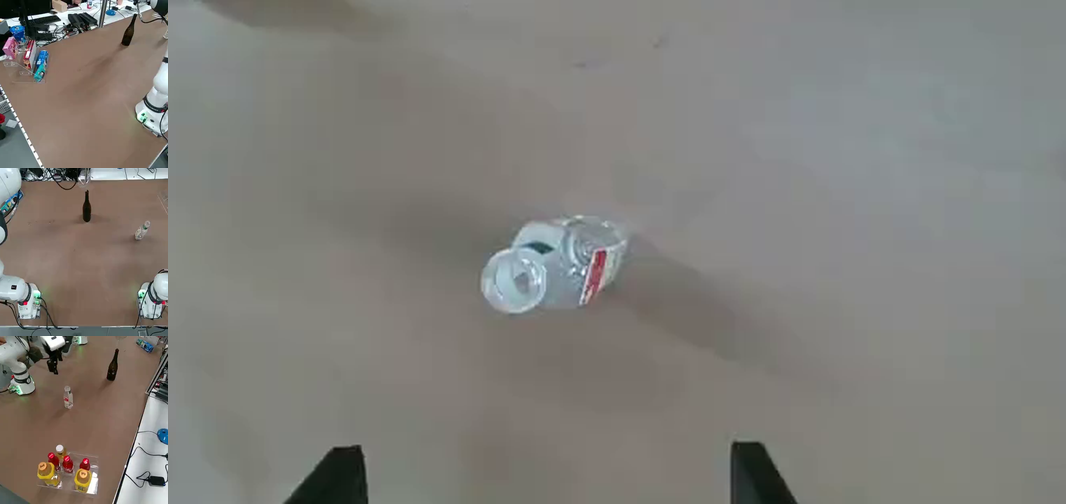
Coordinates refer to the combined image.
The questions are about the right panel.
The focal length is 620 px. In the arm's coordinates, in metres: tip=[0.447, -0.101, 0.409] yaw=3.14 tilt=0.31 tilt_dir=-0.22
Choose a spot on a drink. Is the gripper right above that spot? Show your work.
Drink: at (549, 265)
Where the gripper would land: (717, 268)
Gap right in the picture ≈ -0.092 m
Gap up in the picture ≈ 0.018 m
Picture right, in the arm's axes = (cos(yaw), sin(yaw)) = (cos(3.14), sin(3.14)) = (-1.000, 0.002)
Picture up, in the arm's axes = (-sin(yaw), cos(yaw)) = (-0.002, -1.000)
Move = gap right × picture right + gap up × picture up = -0.092 × (-1.000, 0.002) + 0.018 × (-0.002, -1.000) = (0.092, -0.018) m
New position = tip + move = (0.447, -0.101) + (0.092, -0.018) = (0.539, -0.119) m
Distance to move = √(0.092² + (-0.018)²) = 0.094 m
Lined up (within 0.02 m)? 0.094 ≥ 0.02, so no
